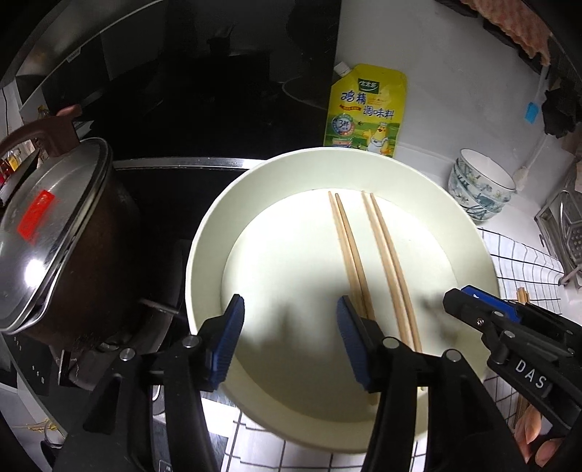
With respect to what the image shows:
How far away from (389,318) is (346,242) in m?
0.092

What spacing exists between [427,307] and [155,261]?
0.919 feet

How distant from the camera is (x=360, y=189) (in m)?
0.270

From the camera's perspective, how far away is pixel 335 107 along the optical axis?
287 millimetres

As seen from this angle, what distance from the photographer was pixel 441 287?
20.7 centimetres

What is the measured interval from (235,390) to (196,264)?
9.3 centimetres

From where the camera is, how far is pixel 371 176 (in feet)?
0.834

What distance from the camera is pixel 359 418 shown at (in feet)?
0.442

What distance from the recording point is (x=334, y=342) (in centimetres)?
17.7

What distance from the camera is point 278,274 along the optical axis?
0.690 ft

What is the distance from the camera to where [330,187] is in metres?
0.268

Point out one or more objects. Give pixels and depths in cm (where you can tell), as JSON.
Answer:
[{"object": "lidded pot", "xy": [62, 236]}, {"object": "yellow seasoning pouch", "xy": [366, 109], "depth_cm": 28.6}, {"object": "white counter", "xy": [520, 219]}, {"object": "cream plate", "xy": [211, 232], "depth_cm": 18.0}]

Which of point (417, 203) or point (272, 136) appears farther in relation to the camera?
point (272, 136)

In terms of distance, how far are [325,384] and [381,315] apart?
0.083 meters

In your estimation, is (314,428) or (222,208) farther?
(222,208)

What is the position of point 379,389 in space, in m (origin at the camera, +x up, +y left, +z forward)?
(-0.052, -0.032, 0.063)

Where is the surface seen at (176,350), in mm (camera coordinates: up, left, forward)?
(-40, 42, 68)

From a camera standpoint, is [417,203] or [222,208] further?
[417,203]
